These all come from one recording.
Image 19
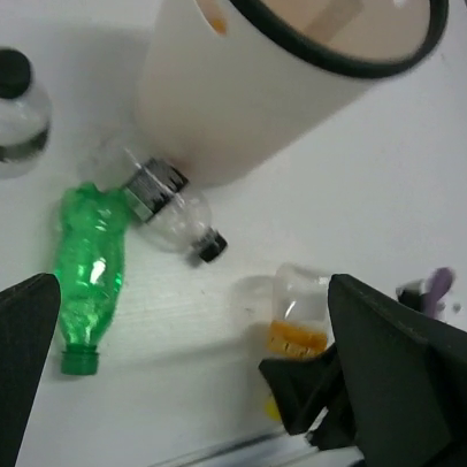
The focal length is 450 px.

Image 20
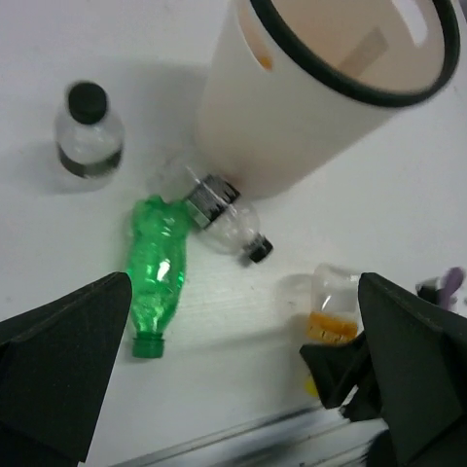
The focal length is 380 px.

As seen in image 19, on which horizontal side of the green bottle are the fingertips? right
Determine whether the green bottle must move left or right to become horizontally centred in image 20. right
